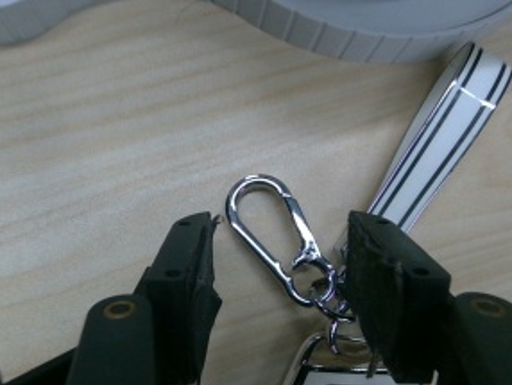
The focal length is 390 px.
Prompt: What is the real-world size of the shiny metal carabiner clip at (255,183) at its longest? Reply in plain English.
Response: The longest visible dimension of the shiny metal carabiner clip at (255,183) is 0.05 m.

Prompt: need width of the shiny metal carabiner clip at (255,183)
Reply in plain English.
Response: In reality, the shiny metal carabiner clip at (255,183) is 0.02 m wide.

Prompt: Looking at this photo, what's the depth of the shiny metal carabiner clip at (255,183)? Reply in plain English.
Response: The range from the camera to the shiny metal carabiner clip at (255,183) is 0.13 m.

